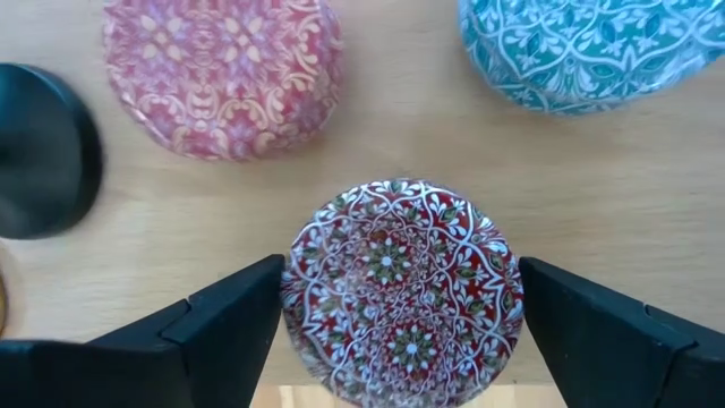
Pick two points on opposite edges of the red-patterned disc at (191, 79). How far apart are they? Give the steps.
Real size ≈ 6.2 cm
Edge pixels: (110, 79), (340, 79)
Size in pixels = 340 - 110 = 230 px
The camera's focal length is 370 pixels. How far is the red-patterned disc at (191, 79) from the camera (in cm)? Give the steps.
Distance = focal length · real size / size in pixels = 370 · 6.2 / 230 = 10.0 cm
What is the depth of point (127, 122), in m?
0.14
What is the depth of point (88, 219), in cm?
14.7
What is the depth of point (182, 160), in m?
0.14
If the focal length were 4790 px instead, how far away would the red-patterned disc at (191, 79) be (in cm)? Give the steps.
Distance = focal length · real size / size in pixels = 4790 · 6.2 / 230 = 129.1 cm
